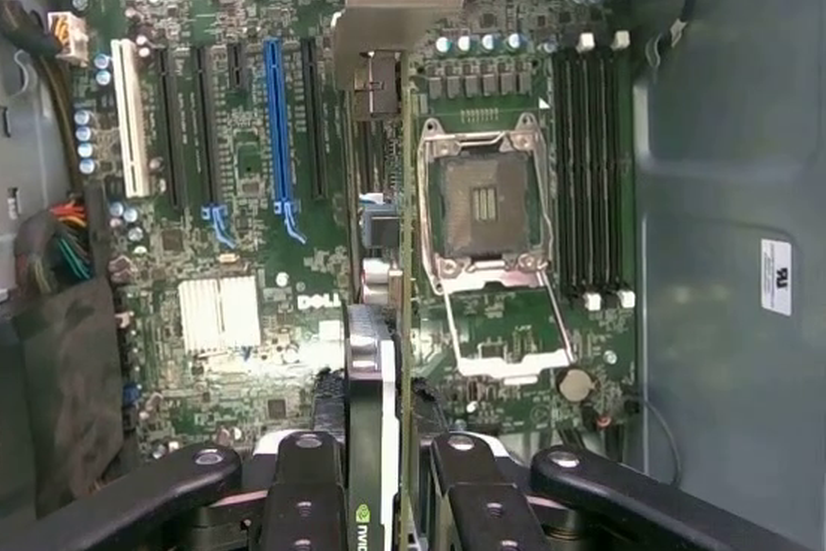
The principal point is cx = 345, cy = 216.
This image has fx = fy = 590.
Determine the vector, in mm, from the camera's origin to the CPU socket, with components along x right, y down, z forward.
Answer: (80, -8, 345)
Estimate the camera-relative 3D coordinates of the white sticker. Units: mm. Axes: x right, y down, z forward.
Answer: (178, 25, 241)
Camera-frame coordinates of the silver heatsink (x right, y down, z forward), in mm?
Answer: (-73, 56, 342)
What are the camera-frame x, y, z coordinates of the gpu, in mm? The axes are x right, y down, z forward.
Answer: (6, 34, 134)
